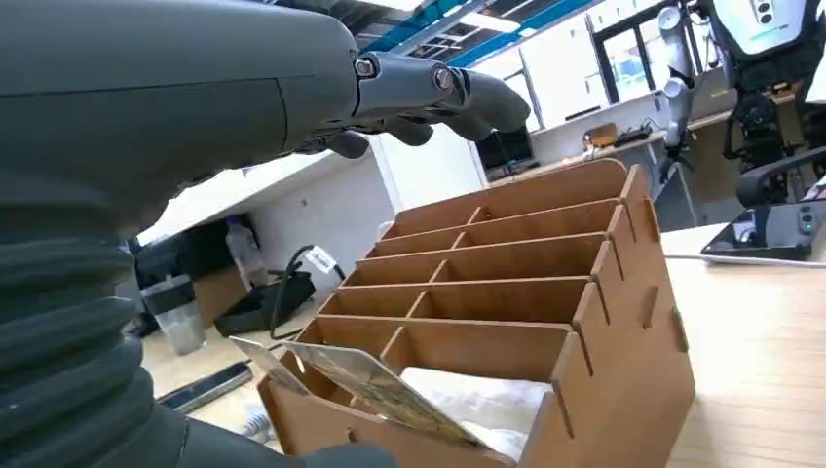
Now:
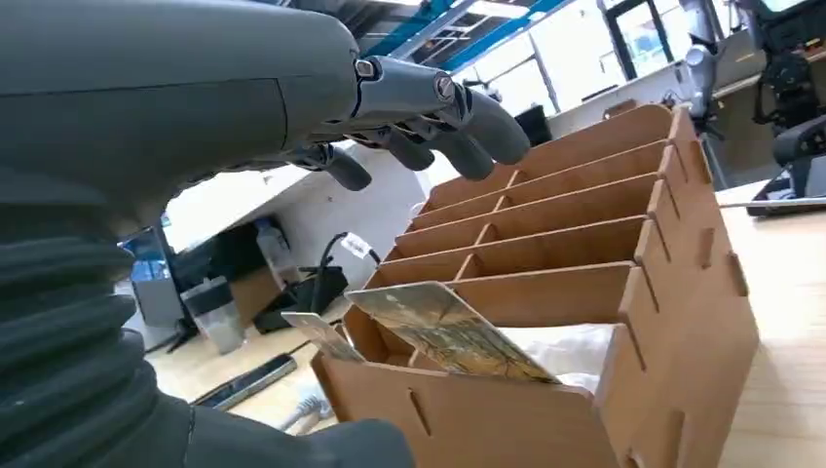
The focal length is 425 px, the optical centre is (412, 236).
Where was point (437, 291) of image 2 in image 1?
[363, 359]
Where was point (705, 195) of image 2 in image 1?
[653, 252]
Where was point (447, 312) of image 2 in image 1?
[376, 376]
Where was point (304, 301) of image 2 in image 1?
[267, 308]
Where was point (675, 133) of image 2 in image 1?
[627, 192]
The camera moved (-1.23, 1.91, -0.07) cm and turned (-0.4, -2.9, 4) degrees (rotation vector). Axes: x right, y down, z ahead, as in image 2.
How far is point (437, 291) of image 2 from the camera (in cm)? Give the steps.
In image 1: (363, 359)
Lens distortion: small
Without the rotation = (363, 359) rotated by (0.4, 2.9, -4) degrees = (393, 358)
Shift in y = 358 − 291 = 67 px
Pixels from centre = 358 − 236 = 122 px
Depth = (focal length × move down − pixels from centre × move ahead) / shift = (425 × 1.91 − 122 × (-0.07)) / 67 = (811.75 − (-8.54)) / 67 = 820.29 / 67 = 12.2 cm
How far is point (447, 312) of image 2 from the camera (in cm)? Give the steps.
In image 1: (376, 376)
Lens distortion: small
Without the rotation = (376, 376) rotated by (0.4, 2.9, -4) degrees = (407, 374)
Shift in y = 374 − 312 = 62 px
Pixels from centre = 374 − 236 = 138 px
Depth = (focal length × move down − pixels from centre × move ahead) / shift = (425 × 1.91 − 138 × (-0.07)) / 62 = (811.75 − (-9.66)) / 62 = 821.41 / 62 = 13.2 cm
